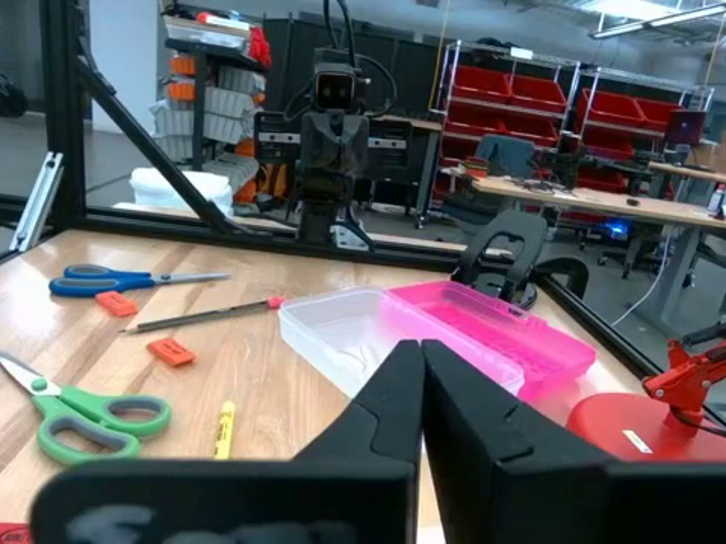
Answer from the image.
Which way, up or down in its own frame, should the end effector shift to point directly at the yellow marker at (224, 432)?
down

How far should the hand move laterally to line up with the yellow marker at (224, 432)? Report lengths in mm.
left 113 mm

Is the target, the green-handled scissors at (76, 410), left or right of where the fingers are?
left

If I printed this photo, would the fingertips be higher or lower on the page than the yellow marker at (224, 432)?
higher

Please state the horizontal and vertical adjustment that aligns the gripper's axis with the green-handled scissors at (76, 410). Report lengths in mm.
left 215 mm, down 152 mm

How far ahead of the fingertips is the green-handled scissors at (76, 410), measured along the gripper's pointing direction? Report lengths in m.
about 0.186 m

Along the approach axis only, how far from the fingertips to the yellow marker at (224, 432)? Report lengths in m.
about 0.186 m

